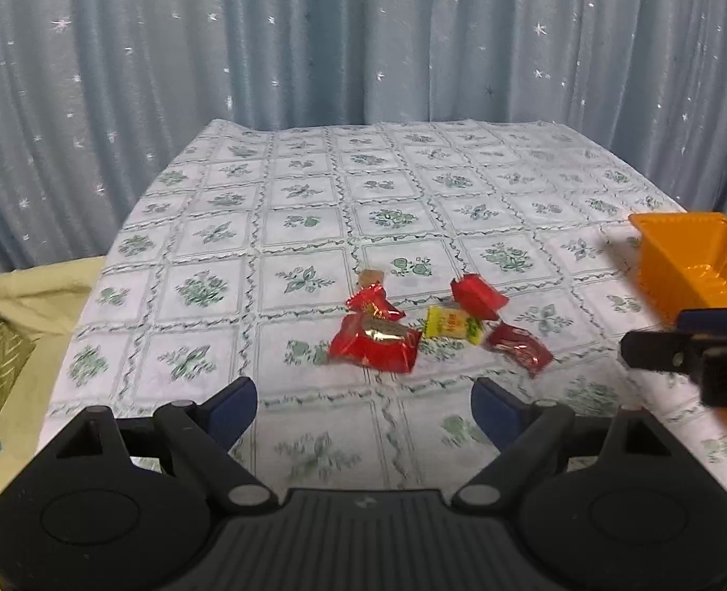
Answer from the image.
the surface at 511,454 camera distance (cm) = 7
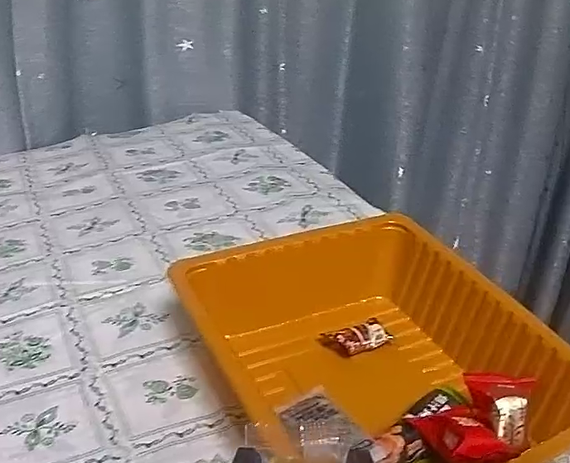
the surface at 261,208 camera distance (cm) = 68
